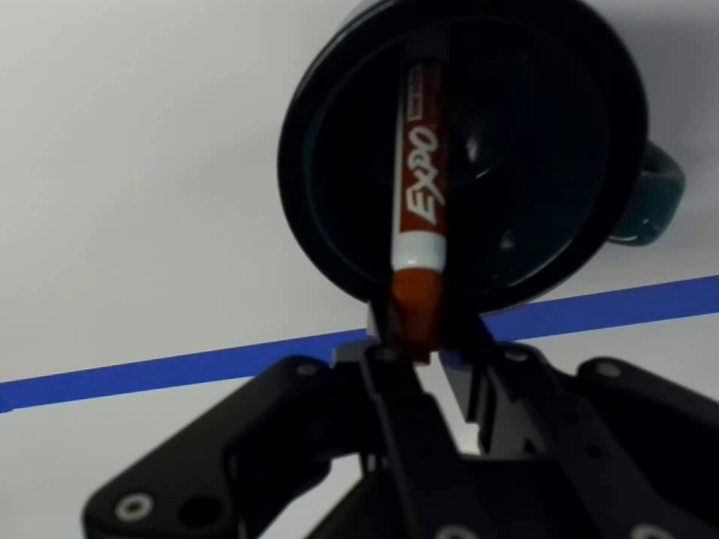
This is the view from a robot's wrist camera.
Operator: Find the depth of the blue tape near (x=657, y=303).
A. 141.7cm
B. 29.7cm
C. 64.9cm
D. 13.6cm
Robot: B. 29.7cm
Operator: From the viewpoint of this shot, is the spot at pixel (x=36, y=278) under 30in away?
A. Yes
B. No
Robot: A. Yes
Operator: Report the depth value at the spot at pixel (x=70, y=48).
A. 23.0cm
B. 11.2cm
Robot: A. 23.0cm
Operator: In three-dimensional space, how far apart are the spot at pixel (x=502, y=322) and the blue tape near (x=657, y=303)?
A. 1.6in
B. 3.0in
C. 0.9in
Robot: B. 3.0in
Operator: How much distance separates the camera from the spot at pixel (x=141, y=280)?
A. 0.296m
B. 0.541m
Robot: A. 0.296m
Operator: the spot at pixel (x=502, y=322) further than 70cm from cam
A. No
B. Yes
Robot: A. No
